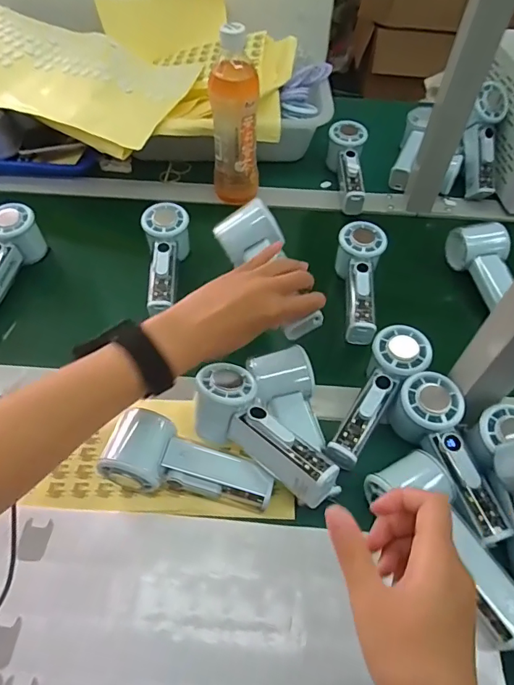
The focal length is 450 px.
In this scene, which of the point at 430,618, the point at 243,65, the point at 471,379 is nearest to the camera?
the point at 430,618

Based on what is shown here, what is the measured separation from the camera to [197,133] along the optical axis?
0.639 metres

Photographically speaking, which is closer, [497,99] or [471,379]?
[471,379]

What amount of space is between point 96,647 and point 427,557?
26.2cm

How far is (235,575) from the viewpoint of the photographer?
0.373 meters

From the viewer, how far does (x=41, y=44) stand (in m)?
0.703

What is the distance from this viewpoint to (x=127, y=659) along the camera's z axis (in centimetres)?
34.0

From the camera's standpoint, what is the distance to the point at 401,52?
1.965m

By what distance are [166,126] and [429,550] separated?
0.596m

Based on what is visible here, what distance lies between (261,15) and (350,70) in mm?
1841

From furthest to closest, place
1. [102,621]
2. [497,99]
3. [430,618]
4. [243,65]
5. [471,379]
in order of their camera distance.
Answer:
1. [497,99]
2. [243,65]
3. [471,379]
4. [102,621]
5. [430,618]

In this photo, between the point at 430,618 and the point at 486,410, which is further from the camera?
the point at 486,410

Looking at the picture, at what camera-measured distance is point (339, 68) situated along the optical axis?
2345 millimetres

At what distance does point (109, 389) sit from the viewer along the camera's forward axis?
342 millimetres

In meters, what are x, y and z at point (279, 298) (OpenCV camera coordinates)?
(0.019, -0.037, 0.382)

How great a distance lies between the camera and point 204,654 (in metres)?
0.345

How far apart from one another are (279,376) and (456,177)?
42.7 centimetres

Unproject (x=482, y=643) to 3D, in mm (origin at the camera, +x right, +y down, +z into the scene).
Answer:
(179, 240, 359)

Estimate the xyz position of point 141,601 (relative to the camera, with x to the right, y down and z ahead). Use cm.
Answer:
(-9.2, 20.7, 36.1)

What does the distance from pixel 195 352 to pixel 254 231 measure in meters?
0.160

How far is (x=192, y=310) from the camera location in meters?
0.371

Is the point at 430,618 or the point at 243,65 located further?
the point at 243,65

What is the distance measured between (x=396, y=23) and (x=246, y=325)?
2135 mm
